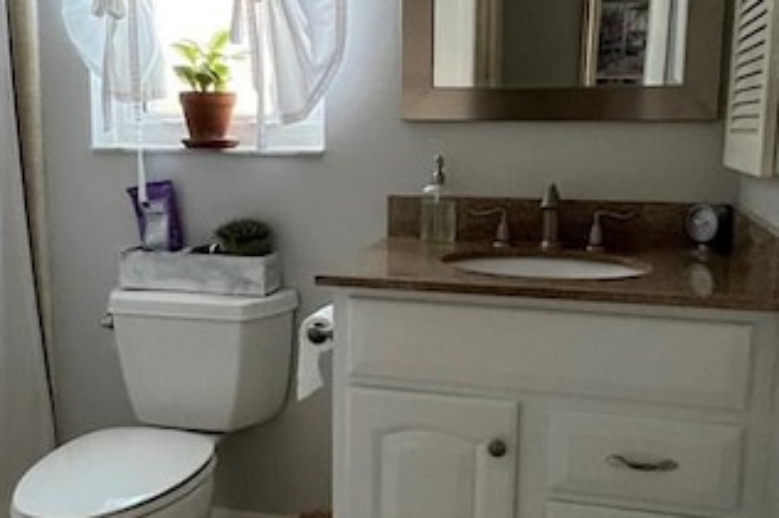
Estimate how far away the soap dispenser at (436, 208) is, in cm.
188.9
